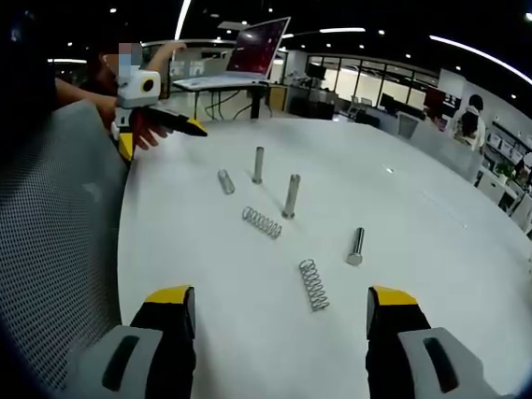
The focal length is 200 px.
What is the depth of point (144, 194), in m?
0.246
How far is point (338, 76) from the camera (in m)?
4.491
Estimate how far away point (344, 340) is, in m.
0.124
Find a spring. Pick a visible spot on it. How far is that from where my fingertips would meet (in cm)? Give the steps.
Where the fingertips would meet: pixel (279, 292), depth ≈ 12.5 cm
Spring: pixel (251, 216), depth ≈ 23.4 cm
Ahead = object depth − fingertip depth = 23.4 − 12.5 = 10.9 cm
Right of the fingertips ≈ -3.1 cm
Down from the fingertips ≈ -4.5 cm
Total distance = √(ahead² + right² + down²) = √(10.9² + (-3.1)² + (-4.5)²) = 12.2 cm
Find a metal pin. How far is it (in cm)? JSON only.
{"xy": [288, 212], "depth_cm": 24.7}
